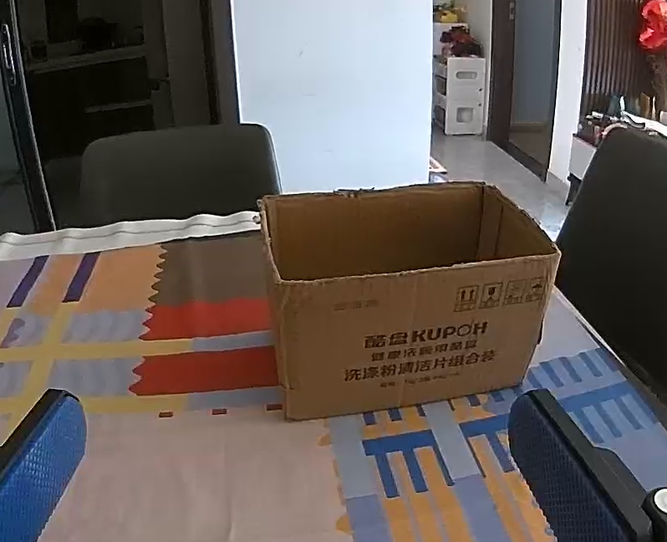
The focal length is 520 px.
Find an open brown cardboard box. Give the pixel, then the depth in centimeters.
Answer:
[409,301], 37.8 centimeters

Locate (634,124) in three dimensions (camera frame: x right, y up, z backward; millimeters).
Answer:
(1494, 695, -2140)

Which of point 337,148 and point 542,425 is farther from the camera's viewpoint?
point 337,148

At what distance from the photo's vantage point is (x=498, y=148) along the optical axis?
3482mm

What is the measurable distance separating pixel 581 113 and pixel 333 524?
2639 mm

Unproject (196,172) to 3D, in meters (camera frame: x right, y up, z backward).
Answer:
(-0.245, 0.176, -0.890)

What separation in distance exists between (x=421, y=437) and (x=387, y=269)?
0.18 meters

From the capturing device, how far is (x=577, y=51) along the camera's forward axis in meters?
2.31

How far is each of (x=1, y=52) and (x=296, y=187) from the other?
1.10m

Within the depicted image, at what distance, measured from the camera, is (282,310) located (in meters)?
0.36

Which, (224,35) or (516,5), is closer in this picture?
(224,35)

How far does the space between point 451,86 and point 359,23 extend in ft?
7.81

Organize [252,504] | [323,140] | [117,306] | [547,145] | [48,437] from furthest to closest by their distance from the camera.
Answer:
[547,145] > [323,140] > [117,306] > [252,504] > [48,437]

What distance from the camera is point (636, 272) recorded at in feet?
2.62

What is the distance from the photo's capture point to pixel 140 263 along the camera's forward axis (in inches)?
26.75

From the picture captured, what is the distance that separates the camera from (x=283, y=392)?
1.356ft

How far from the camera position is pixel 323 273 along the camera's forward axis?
52.5cm

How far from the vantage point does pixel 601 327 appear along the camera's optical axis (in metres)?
0.88
